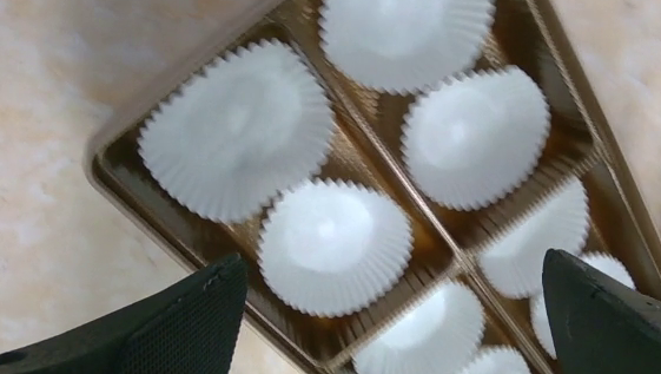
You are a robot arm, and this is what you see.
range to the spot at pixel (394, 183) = 0.266 metres
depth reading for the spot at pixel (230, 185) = 0.262 metres
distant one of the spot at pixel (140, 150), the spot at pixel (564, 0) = The spot at pixel (564, 0)
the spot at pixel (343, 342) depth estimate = 0.276 metres
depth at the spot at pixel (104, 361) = 0.080 metres
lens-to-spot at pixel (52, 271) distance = 0.274 metres
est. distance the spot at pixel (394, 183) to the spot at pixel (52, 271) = 0.179 metres
